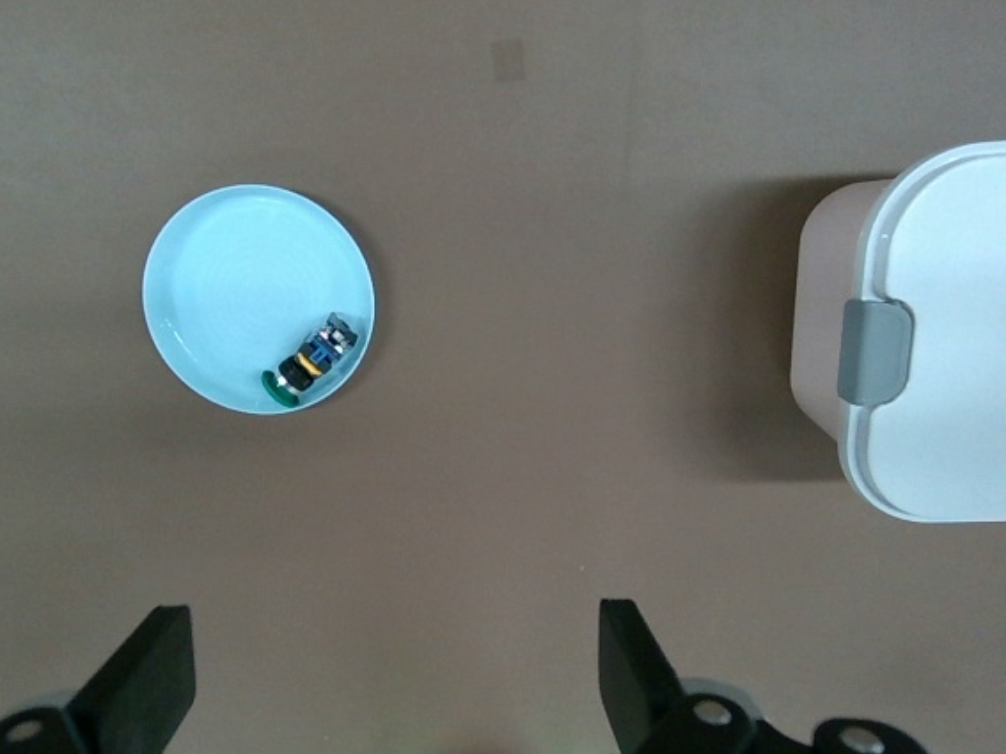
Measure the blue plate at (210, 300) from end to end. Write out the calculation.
True span ≈ 18.8 cm
Endpoints: (142, 299), (375, 299)
Span in pixels = 375 - 142 = 233 px
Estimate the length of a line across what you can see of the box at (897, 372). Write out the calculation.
True span ≈ 21.6 cm
Endpoints: (897, 176), (897, 518)
Span in pixels = 518 - 176 = 342 px
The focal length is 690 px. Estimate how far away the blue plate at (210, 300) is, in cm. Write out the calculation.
Distance from the camera = focal length * true span / span in pixels = 690 * 18.8 / 233 = 55.7 cm
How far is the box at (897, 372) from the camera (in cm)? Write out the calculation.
Distance from the camera = focal length * true span / span in pixels = 690 * 21.6 / 342 = 43.6 cm
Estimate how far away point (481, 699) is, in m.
0.654
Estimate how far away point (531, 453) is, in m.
0.593
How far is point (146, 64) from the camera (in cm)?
52.4
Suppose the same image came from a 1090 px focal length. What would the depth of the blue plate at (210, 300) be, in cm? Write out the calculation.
Distance from the camera = focal length * true span / span in pixels = 1090 * 18.8 / 233 = 87.9 cm
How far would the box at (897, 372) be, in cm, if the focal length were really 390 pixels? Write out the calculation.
Distance from the camera = focal length * true span / span in pixels = 390 * 21.6 / 342 = 24.6 cm
